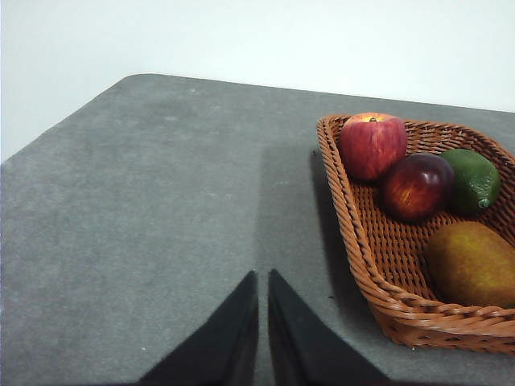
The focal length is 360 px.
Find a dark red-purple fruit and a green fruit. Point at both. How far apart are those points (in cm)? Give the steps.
Dark red-purple fruit: pixel (418, 187), depth ≈ 31.8 cm
Green fruit: pixel (471, 181), depth ≈ 33.9 cm
Offset in the image plane ≈ 5.8 cm
Depth offset = 33.9 - 31.8 = 2.1 cm
Straight-line distance = √(offset in the image plane² + depth offset²) = √(5.8² + 2.1²) = 6.2 cm
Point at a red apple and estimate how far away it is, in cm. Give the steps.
Position in the image: (372, 145)
Edges: (373, 112), (373, 180)
Size in pixels = 180 - 112 = 68 px
Actual size ≈ 7.4 cm
Distance = focal length × actual size / size in pixels = 360 × 7.4 / 68 = 39.2 cm
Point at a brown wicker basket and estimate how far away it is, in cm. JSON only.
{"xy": [362, 257], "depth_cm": 22.4}
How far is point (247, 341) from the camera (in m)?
0.093
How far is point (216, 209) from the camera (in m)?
0.357
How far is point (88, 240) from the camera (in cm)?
30.4
